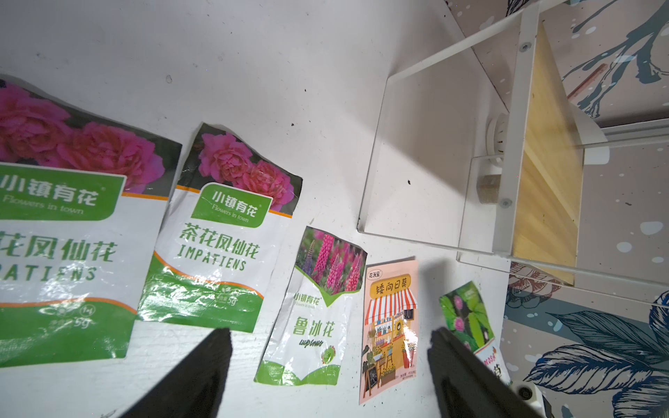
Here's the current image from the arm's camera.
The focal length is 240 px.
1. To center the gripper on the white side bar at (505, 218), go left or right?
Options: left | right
right
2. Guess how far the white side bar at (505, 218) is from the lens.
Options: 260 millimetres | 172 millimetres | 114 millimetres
172 millimetres
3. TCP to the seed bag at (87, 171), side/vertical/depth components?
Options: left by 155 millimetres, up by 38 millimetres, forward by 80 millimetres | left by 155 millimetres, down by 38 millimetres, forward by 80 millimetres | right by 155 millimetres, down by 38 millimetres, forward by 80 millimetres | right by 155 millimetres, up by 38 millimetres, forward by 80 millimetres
left by 155 millimetres, up by 38 millimetres, forward by 80 millimetres
